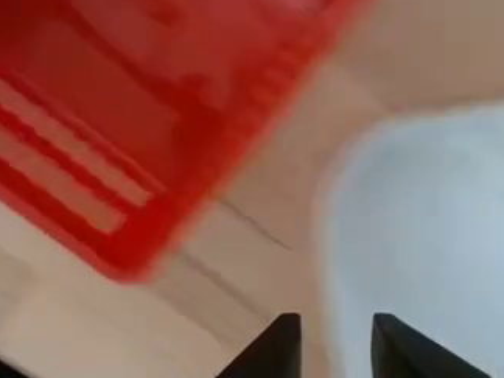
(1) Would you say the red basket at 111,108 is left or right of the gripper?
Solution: Left
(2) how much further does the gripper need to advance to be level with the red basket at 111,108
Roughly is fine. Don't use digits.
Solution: Ten centimetres
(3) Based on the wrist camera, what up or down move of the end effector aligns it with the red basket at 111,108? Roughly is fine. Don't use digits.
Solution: Up: four centimetres
